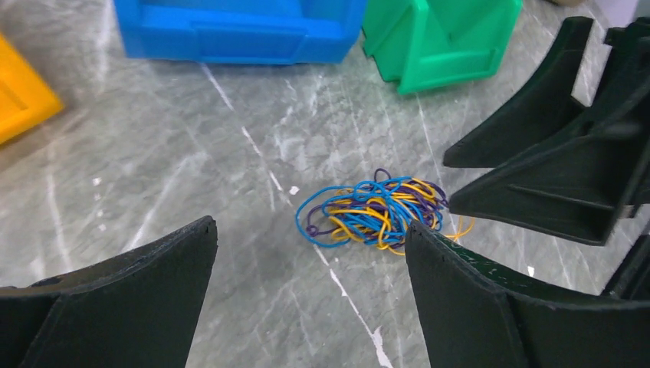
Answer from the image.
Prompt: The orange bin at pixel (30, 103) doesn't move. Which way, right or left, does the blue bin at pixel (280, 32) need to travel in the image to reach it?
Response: Left

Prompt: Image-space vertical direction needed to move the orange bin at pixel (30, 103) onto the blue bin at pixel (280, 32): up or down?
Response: Up

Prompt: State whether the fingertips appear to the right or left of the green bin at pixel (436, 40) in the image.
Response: Left

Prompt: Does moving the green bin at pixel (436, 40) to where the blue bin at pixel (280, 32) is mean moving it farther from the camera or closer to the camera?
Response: Closer

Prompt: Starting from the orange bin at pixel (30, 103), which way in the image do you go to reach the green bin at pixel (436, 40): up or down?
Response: Up

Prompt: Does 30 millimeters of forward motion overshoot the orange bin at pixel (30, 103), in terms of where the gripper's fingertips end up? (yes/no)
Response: No

